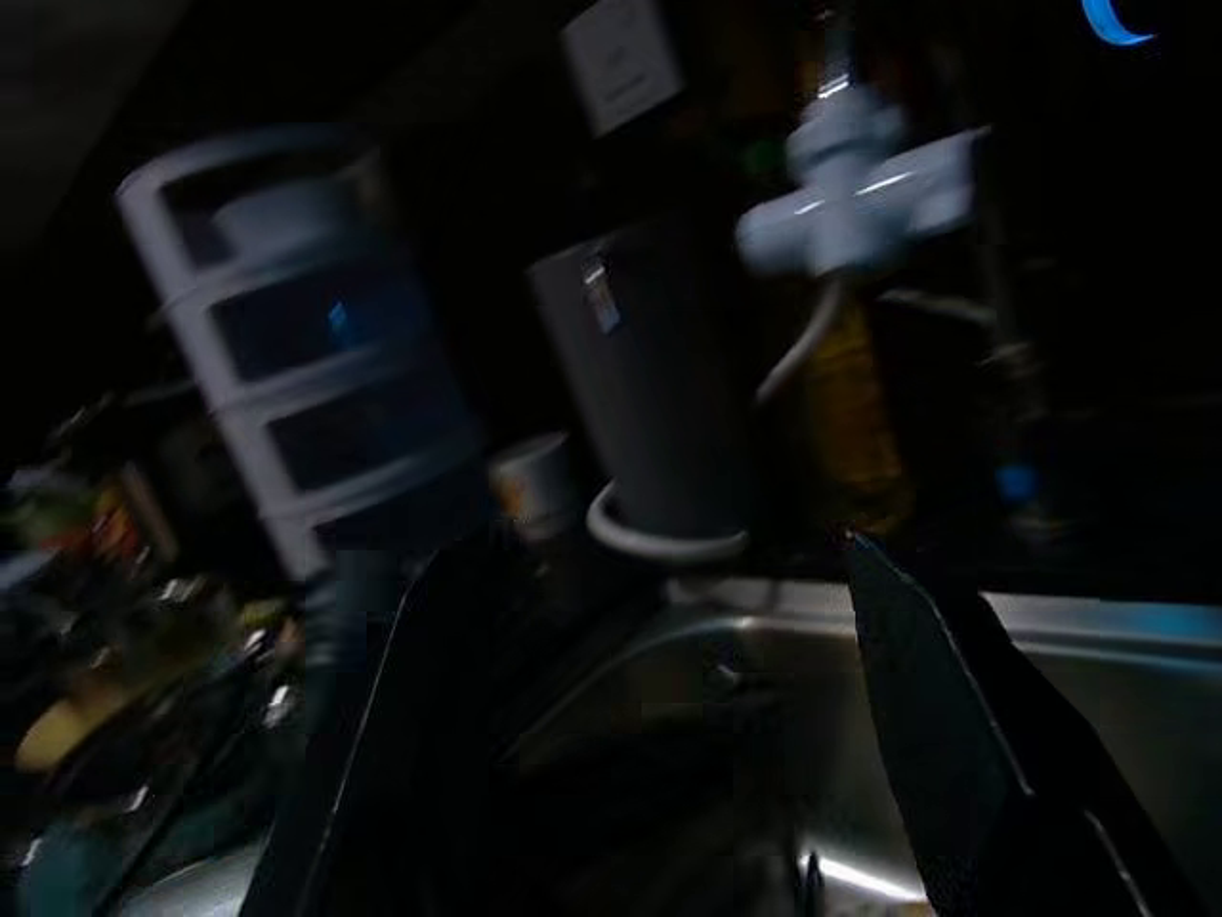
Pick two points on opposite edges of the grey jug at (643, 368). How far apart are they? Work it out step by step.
Physical span ≈ 21.8 cm
Edge pixels: (610, 233), (692, 563)
Span in the image = sqrt((692 - 610)^2 + (563 - 233)^2) = 340 px
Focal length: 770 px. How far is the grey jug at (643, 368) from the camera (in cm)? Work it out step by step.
Depth = focal length * physical span / span in the image = 770 * 21.8 / 340 = 49.4 cm
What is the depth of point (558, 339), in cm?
52.5
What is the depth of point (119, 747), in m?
0.423
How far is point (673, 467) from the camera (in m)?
0.521
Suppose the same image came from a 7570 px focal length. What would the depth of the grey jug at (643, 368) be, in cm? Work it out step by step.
Depth = focal length * physical span / span in the image = 7570 * 21.8 / 340 = 485.4 cm
